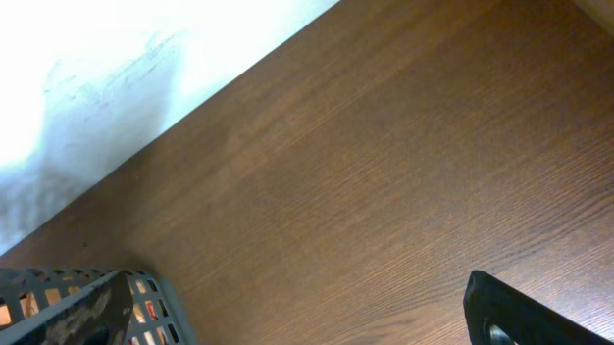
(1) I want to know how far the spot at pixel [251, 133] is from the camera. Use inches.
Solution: From the lens, the spot at pixel [251, 133] is about 19 inches away.
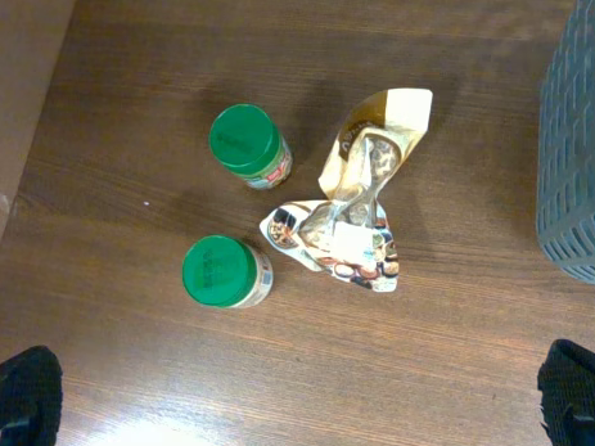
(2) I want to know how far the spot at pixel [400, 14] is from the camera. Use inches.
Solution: From the lens, the spot at pixel [400, 14] is about 19 inches away.
